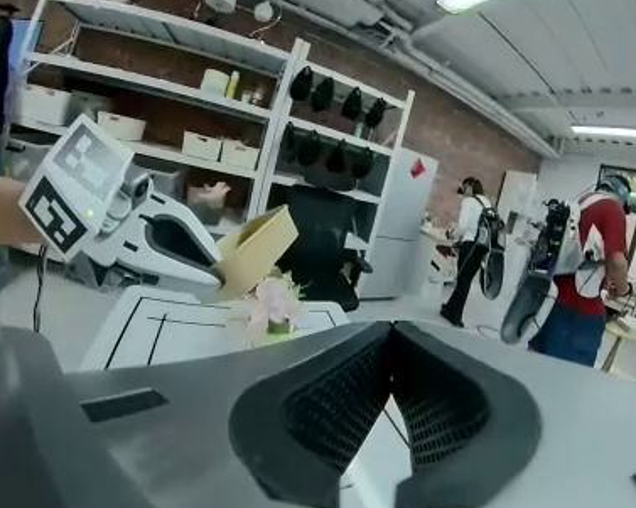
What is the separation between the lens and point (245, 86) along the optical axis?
2111 mm

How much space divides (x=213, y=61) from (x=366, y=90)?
146.9 centimetres

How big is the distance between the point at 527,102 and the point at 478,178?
140.9 cm

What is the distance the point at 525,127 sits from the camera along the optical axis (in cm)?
266.0

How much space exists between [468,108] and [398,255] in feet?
8.143

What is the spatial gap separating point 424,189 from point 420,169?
217 mm

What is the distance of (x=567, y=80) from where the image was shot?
1.545 metres

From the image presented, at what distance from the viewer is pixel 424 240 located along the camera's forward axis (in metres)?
2.767

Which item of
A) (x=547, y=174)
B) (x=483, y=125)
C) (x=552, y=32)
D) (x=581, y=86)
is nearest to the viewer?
(x=552, y=32)

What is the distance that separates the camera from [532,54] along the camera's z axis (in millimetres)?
1501

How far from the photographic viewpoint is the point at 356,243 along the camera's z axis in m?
2.305

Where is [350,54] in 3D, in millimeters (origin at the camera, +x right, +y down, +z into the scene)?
(233, -2107, 2220)

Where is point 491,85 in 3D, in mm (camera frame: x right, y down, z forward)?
(2373, -2361, 2524)

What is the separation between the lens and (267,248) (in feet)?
0.999

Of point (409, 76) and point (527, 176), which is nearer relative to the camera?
point (409, 76)

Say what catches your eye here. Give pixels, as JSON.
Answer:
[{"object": "container", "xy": [247, 247]}]

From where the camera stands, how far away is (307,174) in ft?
5.895

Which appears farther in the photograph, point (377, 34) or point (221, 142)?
point (377, 34)
